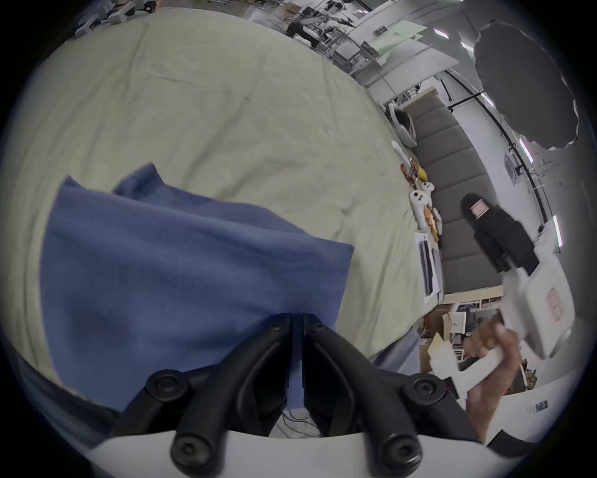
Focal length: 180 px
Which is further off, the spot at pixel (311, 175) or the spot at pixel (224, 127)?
the spot at pixel (311, 175)
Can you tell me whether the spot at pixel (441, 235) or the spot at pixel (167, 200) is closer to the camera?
the spot at pixel (167, 200)
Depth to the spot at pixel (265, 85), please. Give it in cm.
22.2 cm
